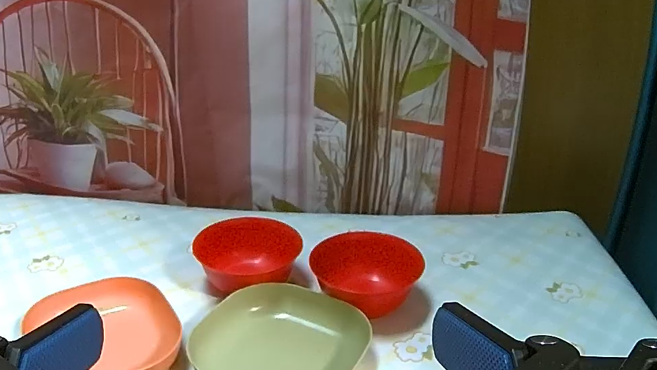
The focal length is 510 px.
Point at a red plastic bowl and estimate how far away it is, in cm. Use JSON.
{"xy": [240, 253], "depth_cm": 59.6}
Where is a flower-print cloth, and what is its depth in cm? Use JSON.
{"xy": [539, 272], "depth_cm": 56.2}
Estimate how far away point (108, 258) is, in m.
0.619
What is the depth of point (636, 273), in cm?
63.7
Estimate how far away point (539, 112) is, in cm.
68.1
